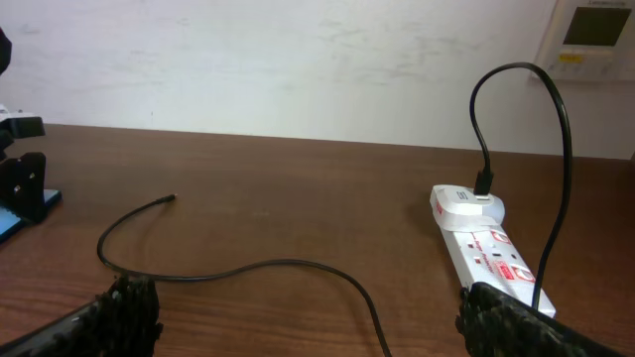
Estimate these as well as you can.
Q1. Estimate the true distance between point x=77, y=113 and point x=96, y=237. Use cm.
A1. Roughly 40.5 cm.

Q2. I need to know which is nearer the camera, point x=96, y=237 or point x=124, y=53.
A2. Point x=96, y=237.

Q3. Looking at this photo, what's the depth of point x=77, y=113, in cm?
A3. Roughly 63.5 cm.

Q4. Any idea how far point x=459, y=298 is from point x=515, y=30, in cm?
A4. Roughly 45.5 cm.

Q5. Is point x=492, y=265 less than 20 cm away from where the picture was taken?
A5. No.

